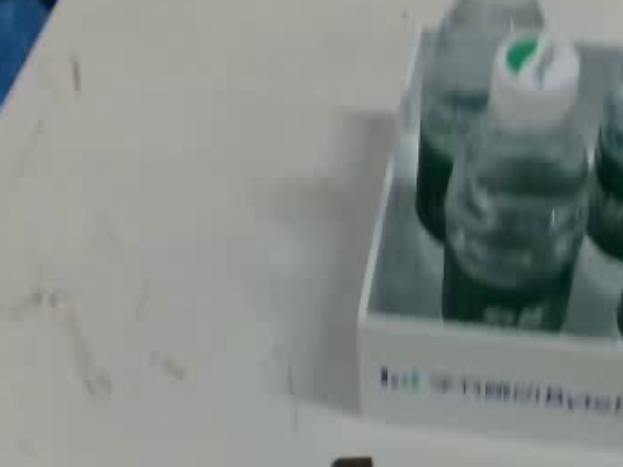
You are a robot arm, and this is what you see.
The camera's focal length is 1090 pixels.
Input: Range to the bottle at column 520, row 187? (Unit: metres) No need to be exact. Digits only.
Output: 0.42
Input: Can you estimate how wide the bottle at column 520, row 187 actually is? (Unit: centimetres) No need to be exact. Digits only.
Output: 5
